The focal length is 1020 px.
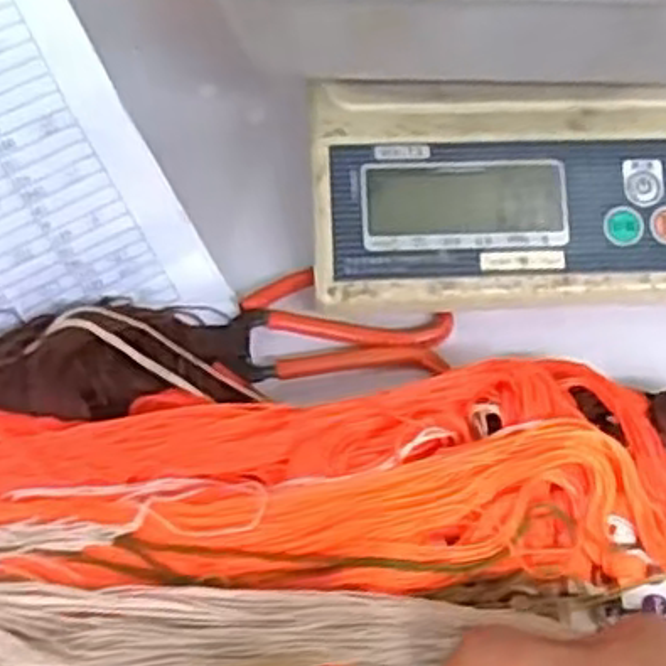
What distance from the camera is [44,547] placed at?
41.3cm

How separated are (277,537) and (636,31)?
26.0 cm

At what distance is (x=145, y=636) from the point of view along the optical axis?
0.388 meters

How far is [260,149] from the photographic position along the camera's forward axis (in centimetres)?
57.7

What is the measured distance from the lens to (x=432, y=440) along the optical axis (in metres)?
0.415

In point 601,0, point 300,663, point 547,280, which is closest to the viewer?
point 300,663

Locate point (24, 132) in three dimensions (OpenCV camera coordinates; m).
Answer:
(-0.126, -0.082, 0.452)

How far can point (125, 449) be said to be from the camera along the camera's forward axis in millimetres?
429

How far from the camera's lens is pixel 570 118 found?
1.598 ft

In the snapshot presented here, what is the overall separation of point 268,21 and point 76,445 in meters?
0.192

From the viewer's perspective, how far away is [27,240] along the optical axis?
468 mm

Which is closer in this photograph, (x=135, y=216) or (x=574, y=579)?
(x=574, y=579)

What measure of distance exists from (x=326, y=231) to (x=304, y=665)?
0.199m

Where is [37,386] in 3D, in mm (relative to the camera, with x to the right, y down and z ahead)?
(-122, 24, 445)

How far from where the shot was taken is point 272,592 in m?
0.389

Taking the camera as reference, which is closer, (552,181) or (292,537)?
(292,537)

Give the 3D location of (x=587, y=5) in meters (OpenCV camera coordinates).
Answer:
(0.106, -0.135, 0.429)

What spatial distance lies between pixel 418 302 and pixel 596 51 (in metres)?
0.134

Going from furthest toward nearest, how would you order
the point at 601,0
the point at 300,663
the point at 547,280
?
1. the point at 547,280
2. the point at 601,0
3. the point at 300,663

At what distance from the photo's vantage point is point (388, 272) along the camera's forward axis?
47.5 cm

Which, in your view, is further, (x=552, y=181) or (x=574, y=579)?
(x=552, y=181)

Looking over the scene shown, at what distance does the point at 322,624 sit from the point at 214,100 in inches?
12.63

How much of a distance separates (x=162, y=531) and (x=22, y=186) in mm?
159
